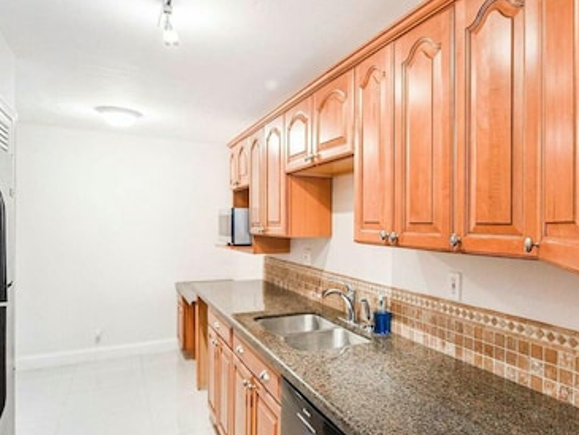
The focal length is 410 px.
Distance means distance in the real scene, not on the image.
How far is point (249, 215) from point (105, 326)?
2.21m

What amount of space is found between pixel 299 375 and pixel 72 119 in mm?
3546

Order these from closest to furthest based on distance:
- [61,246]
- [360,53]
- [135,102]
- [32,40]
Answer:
1. [360,53]
2. [32,40]
3. [135,102]
4. [61,246]

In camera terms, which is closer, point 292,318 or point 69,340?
point 292,318

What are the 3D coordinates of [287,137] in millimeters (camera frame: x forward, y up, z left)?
(2611, 497, -13)

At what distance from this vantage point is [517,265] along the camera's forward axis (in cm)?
137

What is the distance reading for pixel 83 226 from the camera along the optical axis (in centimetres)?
449

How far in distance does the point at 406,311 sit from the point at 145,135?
12.0 ft

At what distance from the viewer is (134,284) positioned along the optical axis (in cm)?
464

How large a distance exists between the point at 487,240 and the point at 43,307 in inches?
172

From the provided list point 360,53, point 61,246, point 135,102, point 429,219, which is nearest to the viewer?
point 429,219

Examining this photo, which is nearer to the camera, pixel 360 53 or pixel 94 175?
pixel 360 53

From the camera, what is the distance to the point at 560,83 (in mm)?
819

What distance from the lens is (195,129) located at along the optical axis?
13.8 feet

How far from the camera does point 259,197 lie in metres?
3.15

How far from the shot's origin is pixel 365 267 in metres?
2.32

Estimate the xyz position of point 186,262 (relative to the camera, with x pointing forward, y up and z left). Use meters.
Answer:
(4.83, -0.51, 1.10)

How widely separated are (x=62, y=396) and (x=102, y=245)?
1473 millimetres

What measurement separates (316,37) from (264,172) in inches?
49.4

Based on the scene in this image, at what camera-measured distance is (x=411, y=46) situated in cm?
148

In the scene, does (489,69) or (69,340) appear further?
(69,340)

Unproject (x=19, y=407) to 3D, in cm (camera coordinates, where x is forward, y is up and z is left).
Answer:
(347, -145, 200)

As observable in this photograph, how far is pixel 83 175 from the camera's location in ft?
14.8
